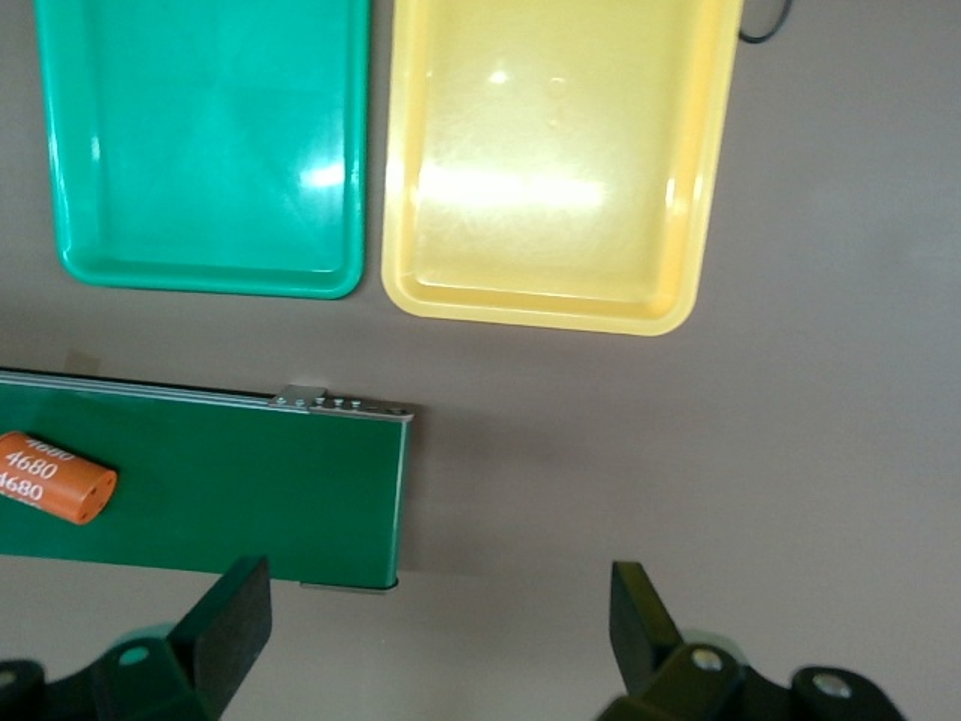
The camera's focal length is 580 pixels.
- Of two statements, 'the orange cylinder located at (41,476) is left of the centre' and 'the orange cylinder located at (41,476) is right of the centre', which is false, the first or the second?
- the second
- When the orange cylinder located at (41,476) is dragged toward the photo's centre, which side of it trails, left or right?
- left
